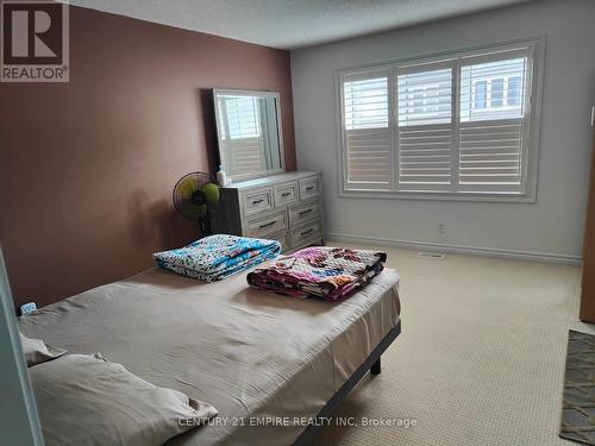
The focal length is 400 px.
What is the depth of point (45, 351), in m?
1.308
